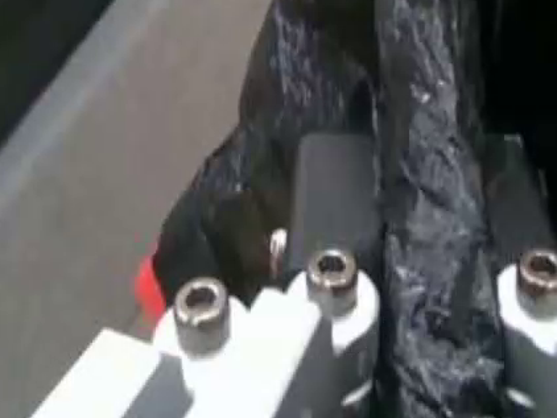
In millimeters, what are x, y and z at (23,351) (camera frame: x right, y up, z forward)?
(-160, -66, 437)

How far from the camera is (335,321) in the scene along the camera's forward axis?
95 millimetres

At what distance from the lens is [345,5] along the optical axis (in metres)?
0.13

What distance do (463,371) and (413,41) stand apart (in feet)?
0.14

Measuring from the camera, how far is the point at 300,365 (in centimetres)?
8.4

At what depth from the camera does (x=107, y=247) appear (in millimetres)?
483

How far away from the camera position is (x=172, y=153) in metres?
0.53

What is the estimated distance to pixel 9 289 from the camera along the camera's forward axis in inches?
16.28

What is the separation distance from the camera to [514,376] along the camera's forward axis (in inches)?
3.72

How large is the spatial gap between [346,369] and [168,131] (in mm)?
435

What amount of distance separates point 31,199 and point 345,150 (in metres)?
0.34

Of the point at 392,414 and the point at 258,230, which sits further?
the point at 258,230

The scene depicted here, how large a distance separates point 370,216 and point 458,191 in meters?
0.01

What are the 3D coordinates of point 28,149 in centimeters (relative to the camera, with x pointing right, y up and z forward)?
(-14.9, 2.8, 40.5)

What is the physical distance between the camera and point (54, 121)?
0.42m

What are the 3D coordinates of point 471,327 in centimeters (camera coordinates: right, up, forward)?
(2.8, -1.3, 9.2)

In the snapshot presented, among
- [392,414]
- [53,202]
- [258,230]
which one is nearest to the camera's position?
[392,414]

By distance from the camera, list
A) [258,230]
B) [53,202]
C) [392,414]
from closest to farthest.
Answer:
1. [392,414]
2. [258,230]
3. [53,202]

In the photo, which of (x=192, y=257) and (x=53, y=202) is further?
(x=53, y=202)

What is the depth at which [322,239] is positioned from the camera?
10.4 centimetres

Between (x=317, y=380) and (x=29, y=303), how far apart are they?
379 millimetres
